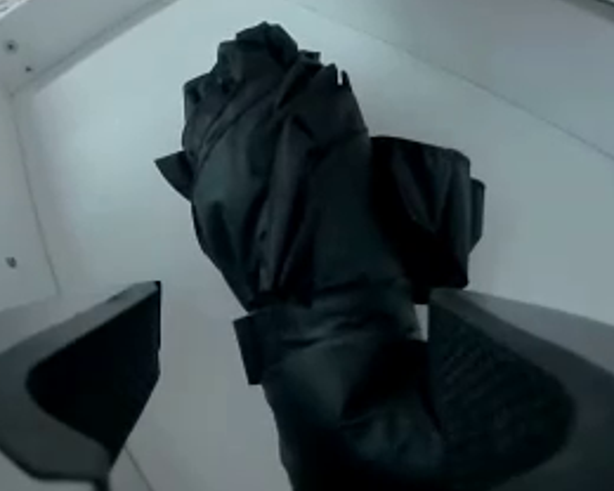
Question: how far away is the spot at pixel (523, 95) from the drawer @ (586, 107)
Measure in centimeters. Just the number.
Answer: 4.6

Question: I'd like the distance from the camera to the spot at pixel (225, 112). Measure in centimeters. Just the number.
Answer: 11.8

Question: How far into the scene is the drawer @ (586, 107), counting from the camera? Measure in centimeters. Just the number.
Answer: 19.2

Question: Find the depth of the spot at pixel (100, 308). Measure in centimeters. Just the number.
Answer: 7.4

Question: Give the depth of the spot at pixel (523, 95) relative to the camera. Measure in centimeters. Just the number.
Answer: 22.1

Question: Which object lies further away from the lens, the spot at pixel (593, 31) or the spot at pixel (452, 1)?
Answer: spot at pixel (452, 1)

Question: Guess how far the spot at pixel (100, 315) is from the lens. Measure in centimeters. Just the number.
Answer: 7.2

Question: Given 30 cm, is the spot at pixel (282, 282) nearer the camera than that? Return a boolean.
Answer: True

